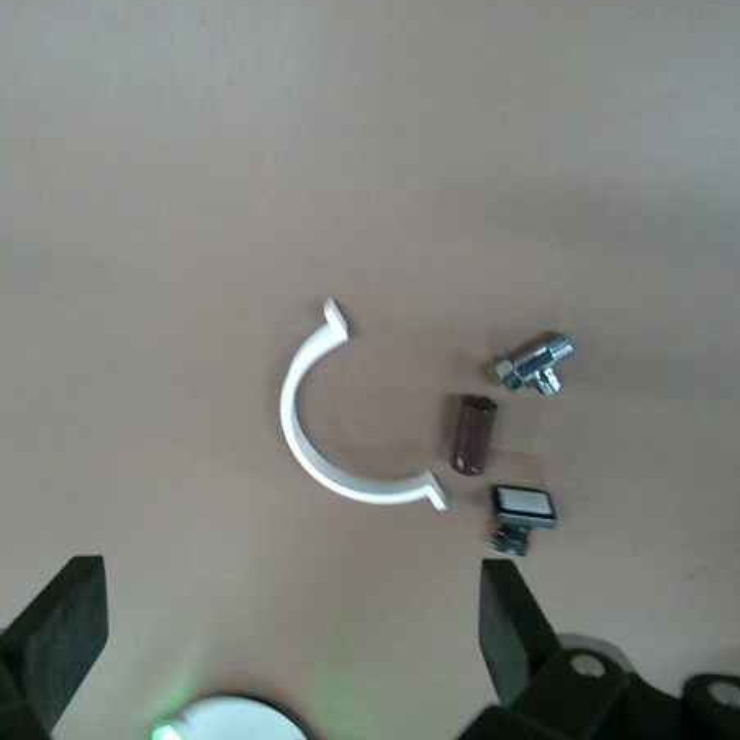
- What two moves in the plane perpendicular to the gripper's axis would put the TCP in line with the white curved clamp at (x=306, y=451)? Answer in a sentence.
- The alignment correction needed for the white curved clamp at (x=306, y=451) in gripper coordinates is 12 mm to the left and 53 mm down.
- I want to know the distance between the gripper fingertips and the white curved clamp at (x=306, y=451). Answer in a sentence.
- The separation between the fingertips and the white curved clamp at (x=306, y=451) measures 375 mm.
